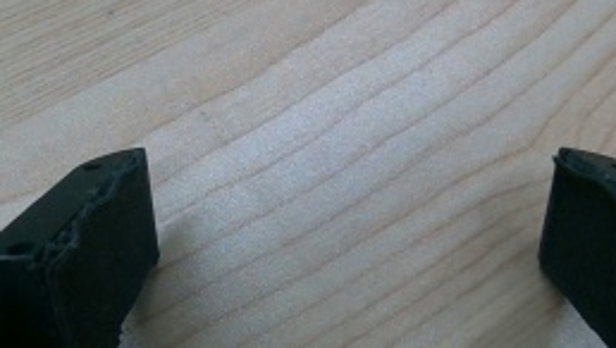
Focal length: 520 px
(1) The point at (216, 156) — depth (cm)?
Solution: approx. 10.9 centimeters
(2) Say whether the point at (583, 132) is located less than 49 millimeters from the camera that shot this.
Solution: no
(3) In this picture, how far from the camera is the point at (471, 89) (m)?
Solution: approx. 0.117 meters
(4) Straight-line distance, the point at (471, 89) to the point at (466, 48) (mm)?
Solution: approx. 12 millimeters
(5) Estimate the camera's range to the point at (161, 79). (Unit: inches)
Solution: approx. 4.6 inches
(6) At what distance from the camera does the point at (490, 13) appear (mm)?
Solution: approx. 127 millimeters
